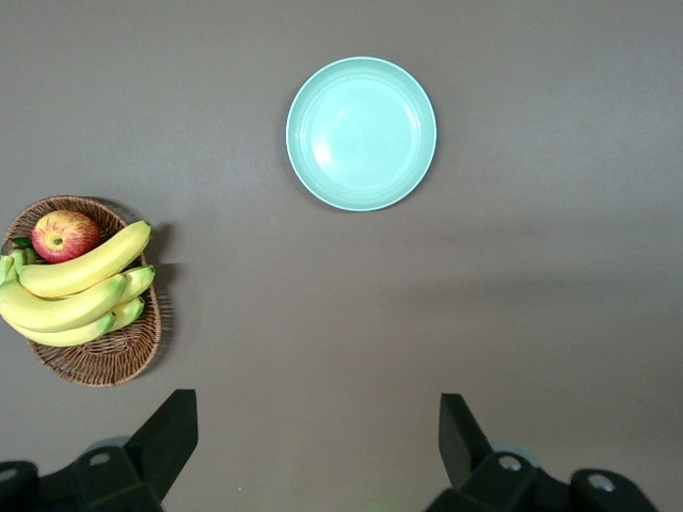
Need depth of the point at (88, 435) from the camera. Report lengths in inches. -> Approximately 25.7 in.
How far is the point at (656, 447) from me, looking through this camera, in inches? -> It's about 25.1 in away.
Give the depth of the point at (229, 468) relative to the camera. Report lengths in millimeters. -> 658 mm from the camera.
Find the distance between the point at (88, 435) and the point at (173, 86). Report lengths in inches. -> roughly 21.8 in
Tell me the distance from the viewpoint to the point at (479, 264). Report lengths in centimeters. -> About 59.7 cm from the camera.
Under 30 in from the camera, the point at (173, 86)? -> yes
